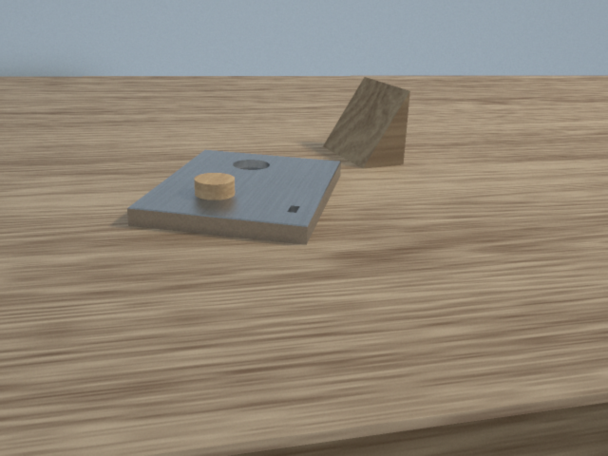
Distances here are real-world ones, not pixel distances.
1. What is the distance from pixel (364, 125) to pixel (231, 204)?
0.15 m
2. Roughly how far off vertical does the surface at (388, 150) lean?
0°
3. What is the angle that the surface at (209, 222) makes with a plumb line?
0°
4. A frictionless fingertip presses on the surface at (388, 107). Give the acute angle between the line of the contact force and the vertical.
58°
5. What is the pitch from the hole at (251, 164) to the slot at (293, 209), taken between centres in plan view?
0.08 m
